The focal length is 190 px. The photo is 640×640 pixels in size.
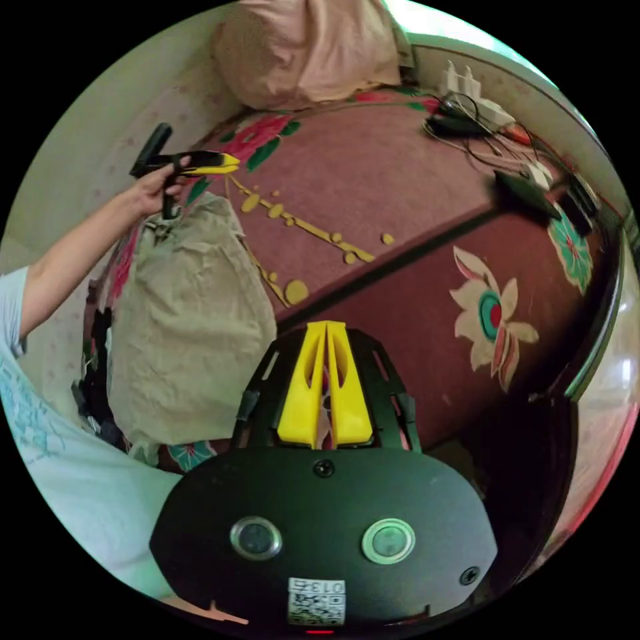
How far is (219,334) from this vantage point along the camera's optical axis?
0.27m

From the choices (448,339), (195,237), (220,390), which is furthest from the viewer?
(195,237)

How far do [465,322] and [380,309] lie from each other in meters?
0.10

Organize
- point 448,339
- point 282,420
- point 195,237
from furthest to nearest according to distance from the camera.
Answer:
1. point 195,237
2. point 448,339
3. point 282,420

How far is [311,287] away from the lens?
9.45 inches

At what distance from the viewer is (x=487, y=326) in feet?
0.55

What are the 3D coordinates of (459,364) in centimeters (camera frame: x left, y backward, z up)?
(-15.5, -17.5, -4.1)

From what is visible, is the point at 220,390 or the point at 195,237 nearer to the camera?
the point at 220,390

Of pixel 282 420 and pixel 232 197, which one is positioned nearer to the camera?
pixel 282 420

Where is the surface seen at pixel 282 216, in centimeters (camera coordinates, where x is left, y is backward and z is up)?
(6.7, -28.3, 18.9)

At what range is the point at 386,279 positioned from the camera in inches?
8.35

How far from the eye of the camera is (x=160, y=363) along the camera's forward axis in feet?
1.04

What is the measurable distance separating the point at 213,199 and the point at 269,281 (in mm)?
352

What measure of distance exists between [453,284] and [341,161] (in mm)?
298

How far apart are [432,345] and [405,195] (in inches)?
8.39

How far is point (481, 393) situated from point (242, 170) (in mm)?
696

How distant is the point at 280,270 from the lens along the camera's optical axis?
0.857 ft

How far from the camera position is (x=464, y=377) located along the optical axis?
171 millimetres

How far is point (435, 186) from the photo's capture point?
20.5 centimetres

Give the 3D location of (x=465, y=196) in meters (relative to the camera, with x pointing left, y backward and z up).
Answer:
(-0.214, -0.188, 0.195)

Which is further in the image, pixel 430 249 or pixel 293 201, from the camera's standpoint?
pixel 293 201

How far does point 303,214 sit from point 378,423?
0.994 feet

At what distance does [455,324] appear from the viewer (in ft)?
0.60
